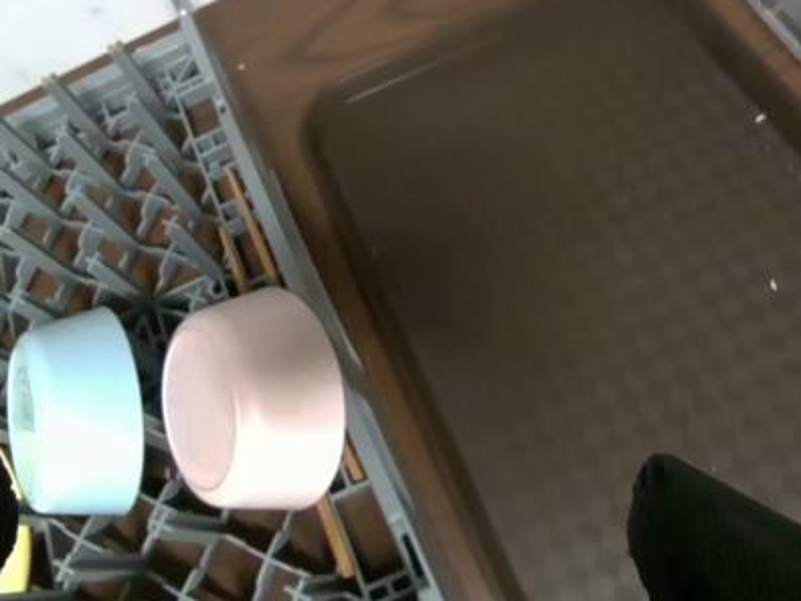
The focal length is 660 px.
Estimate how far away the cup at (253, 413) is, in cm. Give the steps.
Real span ≈ 10.5 cm
Endpoints: (253, 292), (253, 508)
Span in pixels = 508 - 292 = 216 px
Depth = focal length * real span / span in pixels = 660 * 10.5 / 216 = 32.1 cm
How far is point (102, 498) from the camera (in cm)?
33.8
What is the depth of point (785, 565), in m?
0.065
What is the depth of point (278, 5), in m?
0.570
